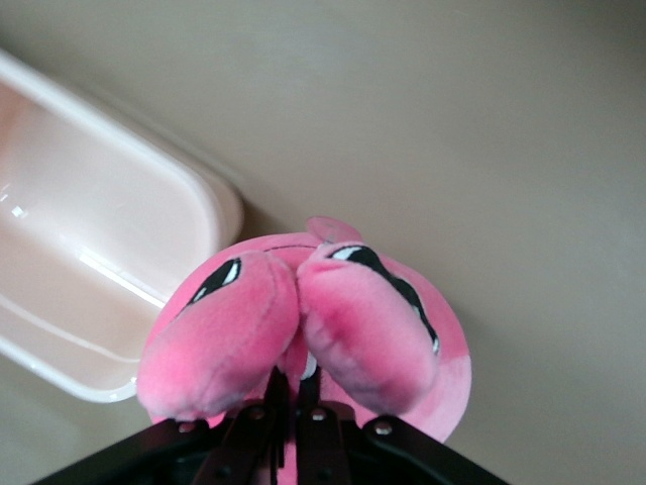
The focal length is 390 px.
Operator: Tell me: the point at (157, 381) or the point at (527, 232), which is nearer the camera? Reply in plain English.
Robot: The nearer one is the point at (157, 381).
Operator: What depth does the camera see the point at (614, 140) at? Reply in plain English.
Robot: Maybe 38.6cm.
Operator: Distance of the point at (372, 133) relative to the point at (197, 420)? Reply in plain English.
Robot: I get 35.4cm.
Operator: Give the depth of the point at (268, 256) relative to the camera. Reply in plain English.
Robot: The point at (268, 256) sits about 14.7cm away.
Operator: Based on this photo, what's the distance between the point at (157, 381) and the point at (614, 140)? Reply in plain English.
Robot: They're about 45.7cm apart.
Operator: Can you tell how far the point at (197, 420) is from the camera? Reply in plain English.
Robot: 11.4cm from the camera.
